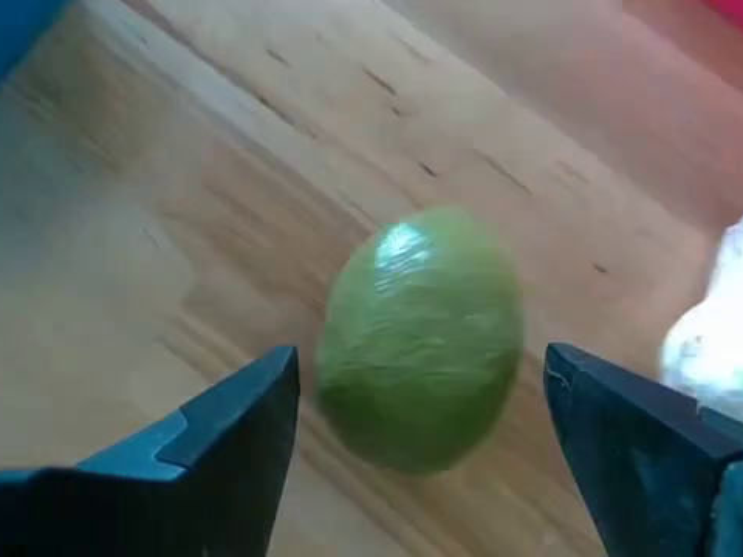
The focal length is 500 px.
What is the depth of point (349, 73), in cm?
14.5
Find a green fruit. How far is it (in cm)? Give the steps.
Pixel: (421, 342)
Endpoints: (327, 315), (516, 362)
Apparent size = sqrt((516 - 327)^2 + (362 - 315)^2) = 195 px
True size: about 4.4 cm
Distance = focal length * true size / apparent size = 500 * 4.4 / 195 = 11.3 cm
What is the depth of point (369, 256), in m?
0.12
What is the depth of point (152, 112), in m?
0.14
